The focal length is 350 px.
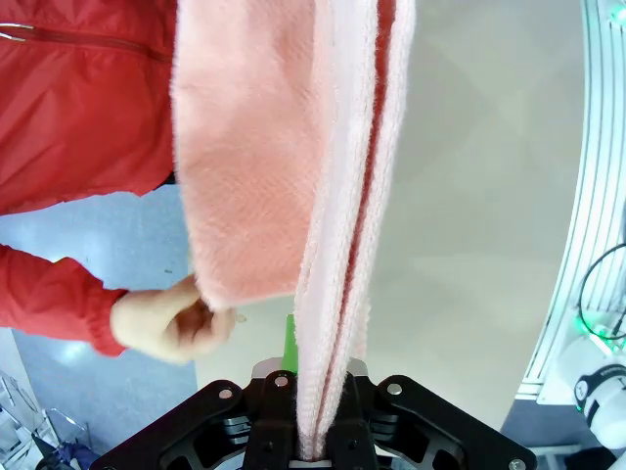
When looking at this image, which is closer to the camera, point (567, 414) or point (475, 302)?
point (475, 302)

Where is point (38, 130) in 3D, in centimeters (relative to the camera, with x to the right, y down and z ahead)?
(-30.2, -12.1, 29.6)

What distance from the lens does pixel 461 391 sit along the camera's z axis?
0.53 m

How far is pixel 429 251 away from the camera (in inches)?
19.20

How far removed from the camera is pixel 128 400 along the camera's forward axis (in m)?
2.06

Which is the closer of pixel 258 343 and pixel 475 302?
pixel 475 302

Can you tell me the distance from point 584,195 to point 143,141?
76.5cm

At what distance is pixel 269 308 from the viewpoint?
570 millimetres

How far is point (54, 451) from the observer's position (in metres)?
2.13

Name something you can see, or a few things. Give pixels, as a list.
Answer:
- towel [254, 147]

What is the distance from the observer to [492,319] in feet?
1.60

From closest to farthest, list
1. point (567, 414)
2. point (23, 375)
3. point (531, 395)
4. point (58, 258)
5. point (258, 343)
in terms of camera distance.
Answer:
point (258, 343), point (531, 395), point (567, 414), point (58, 258), point (23, 375)

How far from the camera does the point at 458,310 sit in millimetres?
498

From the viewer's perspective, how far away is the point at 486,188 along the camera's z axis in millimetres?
446

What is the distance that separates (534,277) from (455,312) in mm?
135

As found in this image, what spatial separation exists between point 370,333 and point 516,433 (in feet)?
5.82

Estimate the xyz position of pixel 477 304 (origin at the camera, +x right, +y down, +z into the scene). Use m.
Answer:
(0.249, 0.095, 0.489)

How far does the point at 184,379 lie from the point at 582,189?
2022 mm
